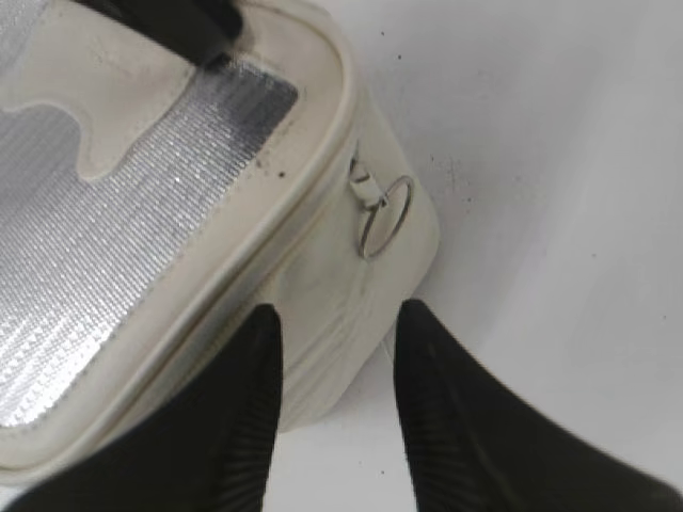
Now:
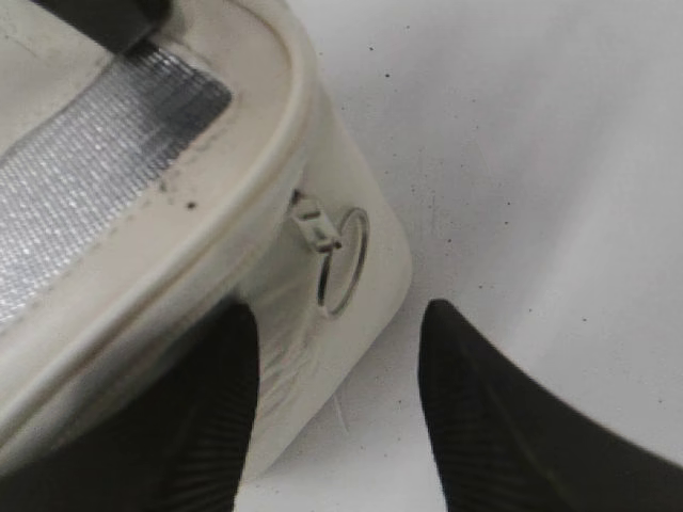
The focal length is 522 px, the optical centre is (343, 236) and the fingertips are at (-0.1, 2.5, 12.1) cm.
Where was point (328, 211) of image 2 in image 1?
[375, 175]
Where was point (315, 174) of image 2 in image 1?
[364, 146]
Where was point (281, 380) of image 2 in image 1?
[344, 321]
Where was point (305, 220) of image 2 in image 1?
[358, 183]
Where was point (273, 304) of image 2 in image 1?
[335, 255]
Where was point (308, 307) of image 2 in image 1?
[360, 259]
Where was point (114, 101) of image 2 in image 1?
[205, 104]
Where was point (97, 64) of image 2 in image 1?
[185, 76]
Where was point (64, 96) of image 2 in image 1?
[163, 103]
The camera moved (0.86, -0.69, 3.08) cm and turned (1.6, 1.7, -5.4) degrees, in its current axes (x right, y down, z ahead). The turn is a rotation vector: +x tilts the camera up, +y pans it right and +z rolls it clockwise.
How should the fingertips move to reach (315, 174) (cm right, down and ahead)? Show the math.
In image 1: (364, 146)
Lens distortion: small
With the camera's turn undone = (364, 146) rotated by (-1.6, -1.7, 5.4) degrees = (356, 163)
Shift in x = 356 - 315 = 41 px
Pixels from centre = 356 - 343 = 13 px
Depth = (focal length · move right - pixels from centre · move ahead) / shift = (522 · 0.86 - 13 · 3.08) / 41 = (448.92 - 40.04) / 41 = 408.88 / 41 = 10.0 cm
Right of the camera = (x - centre x) · depth / focal length = (315 - 343) · 10.0 / 522 = -0.5 cm
Down from the camera = (y - centre y) · depth / focal length = (174 - 236) · 10.0 / 522 = -1.2 cm
Offset = (right, down, depth) - fingertips = (-0.5, -1.2, 10.0) - (-0.1, 2.5, 12.1) = (-0.4, -3.7, -2.1) cm
Between the fingers? no
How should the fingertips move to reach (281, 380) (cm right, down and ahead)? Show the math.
In image 1: (344, 321)
Lens distortion: small
With the camera's turn undone = (344, 321) rotated by (-1.6, -1.7, 5.4) degrees = (320, 335)
Shift in y = 335 - 380 = -45 px
Pixels from centre = 335 - 236 = 99 px
Depth = (focal length · move down - pixels from centre · move ahead) / shift = (522 · (-0.69) - 99 · 3.08) / (-45) = (-360.18 - 304.92) / (-45) = -665.1 / (-45) = 14.8 cm
Right of the camera = (x - centre x) · depth / focal length = (281 - 343) · 14.8 / 522 = -1.8 cm
Down from the camera = (y - centre y) · depth / focal length = (380 - 236) · 14.8 / 522 = 4.1 cm
Offset = (right, down, depth) - fingertips = (-1.8, 4.1, 14.8) - (-0.1, 2.5, 12.1) = (-1.7, 1.6, 2.7) cm
Between the fingers? no
